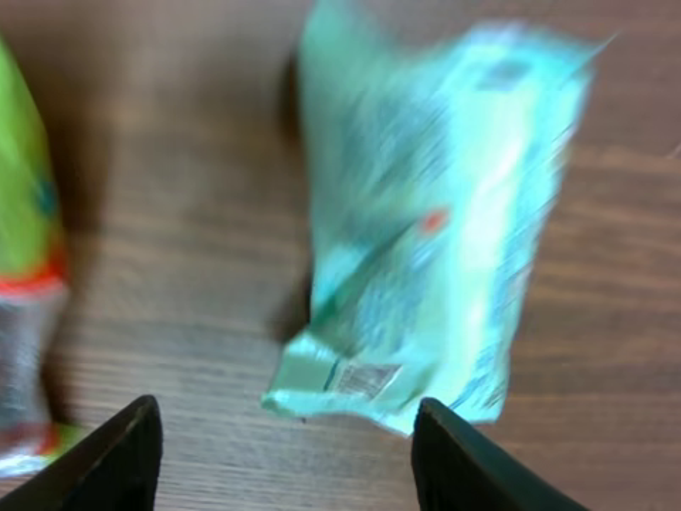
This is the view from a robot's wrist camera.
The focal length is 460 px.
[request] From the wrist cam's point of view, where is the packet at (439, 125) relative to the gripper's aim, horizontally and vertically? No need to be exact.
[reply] 1 in to the right / 2 in up
